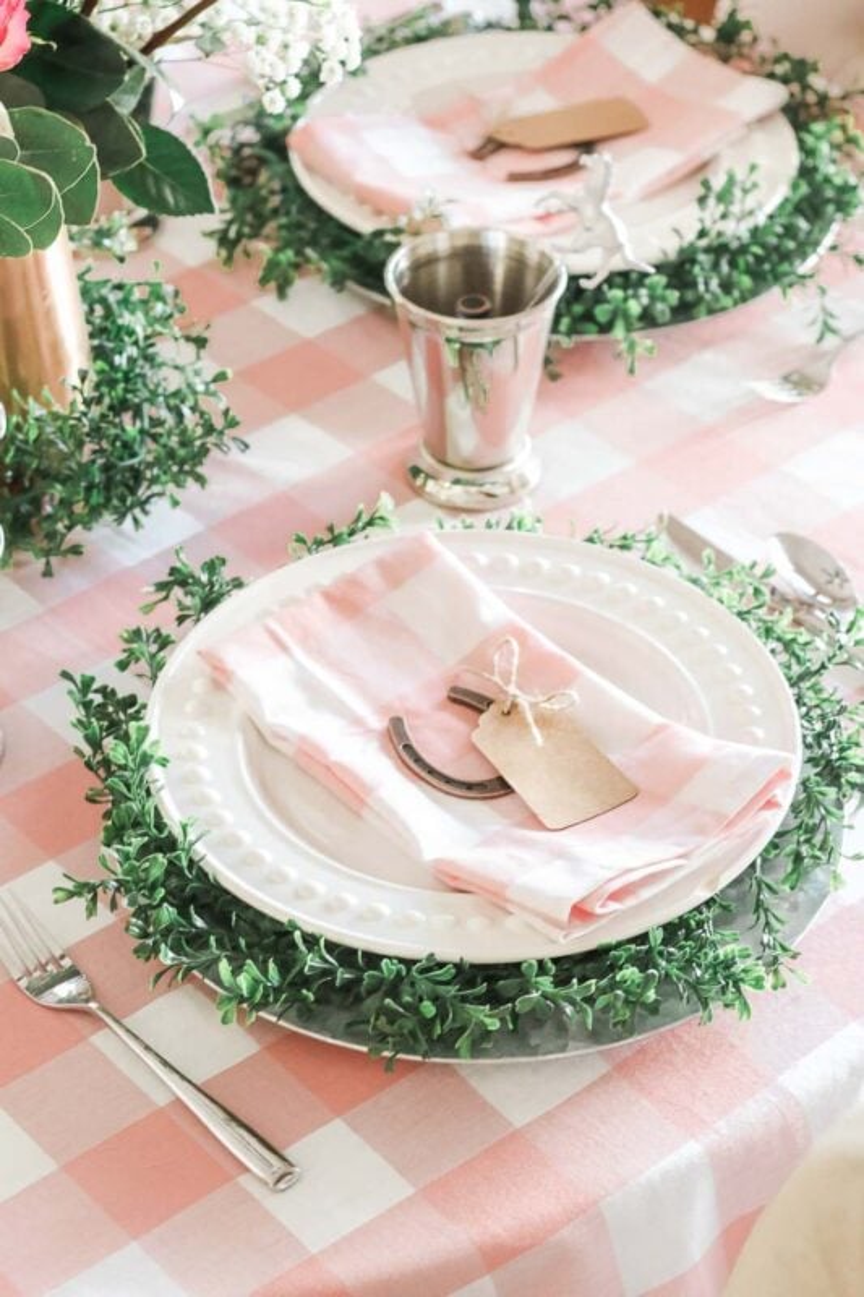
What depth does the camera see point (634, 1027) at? 103.9 cm
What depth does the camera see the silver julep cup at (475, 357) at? 128.5 cm
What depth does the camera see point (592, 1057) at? 104.8 cm
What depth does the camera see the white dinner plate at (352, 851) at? 109.0 cm
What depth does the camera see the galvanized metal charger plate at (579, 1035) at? 103.8 cm
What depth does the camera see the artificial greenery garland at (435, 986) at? 102.5 cm
